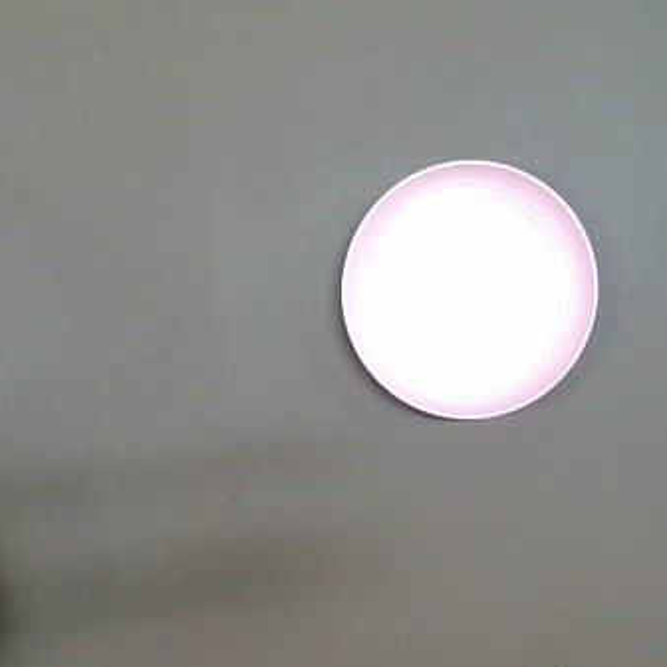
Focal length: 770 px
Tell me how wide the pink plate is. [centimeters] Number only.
19.5
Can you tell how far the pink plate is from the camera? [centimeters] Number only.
60.1
